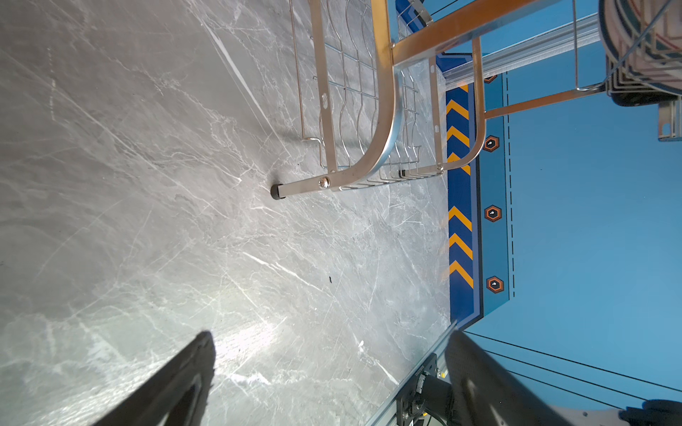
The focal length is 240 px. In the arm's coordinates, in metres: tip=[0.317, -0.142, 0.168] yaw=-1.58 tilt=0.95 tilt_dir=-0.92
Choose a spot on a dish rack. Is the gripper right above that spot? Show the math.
Dish rack: at (363, 158)
Going straight down, the gripper lands at: (189, 283)
Offset right in the picture ≈ 0.073 m
Offset up in the picture ≈ 0.091 m
Picture right, in the arm's axes = (cos(yaw), sin(yaw)) = (cos(-1.58), sin(-1.58)) = (-0.009, -1.000)
Picture up, in the arm's axes = (-sin(yaw), cos(yaw)) = (1.000, -0.009)
Move = offset right * picture right + offset up * picture up = 0.073 * (-0.009, -1.000) + 0.091 * (1.000, -0.009) = (0.090, -0.074) m
Goal = tip + move = (0.317, -0.142) + (0.090, -0.074) = (0.407, -0.216) m
Distance to move = sqrt(0.090^2 + (-0.074)^2) = 0.117 m
Lined up (within 0.02 m)? 0.117 >= 0.02, so no
